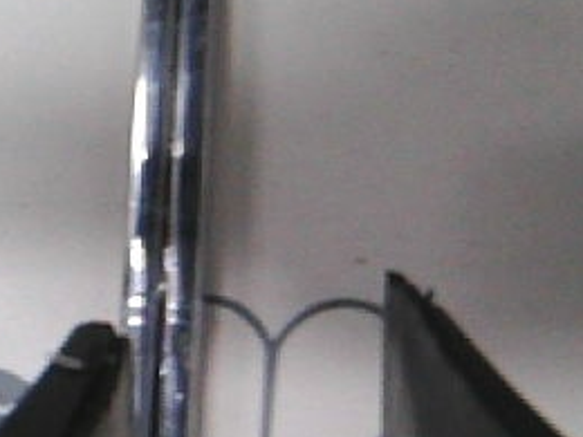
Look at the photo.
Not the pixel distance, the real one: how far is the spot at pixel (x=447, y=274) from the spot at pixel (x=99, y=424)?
3.3 inches
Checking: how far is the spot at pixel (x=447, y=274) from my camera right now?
6.6 inches
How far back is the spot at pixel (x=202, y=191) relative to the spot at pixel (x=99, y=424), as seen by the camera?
2.6 inches
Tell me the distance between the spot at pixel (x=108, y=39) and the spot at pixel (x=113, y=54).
0.1 inches
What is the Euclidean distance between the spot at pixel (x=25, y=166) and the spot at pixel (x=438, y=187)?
2.4 inches
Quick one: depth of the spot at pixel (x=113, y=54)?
6.2 inches
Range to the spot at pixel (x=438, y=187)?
6.5 inches
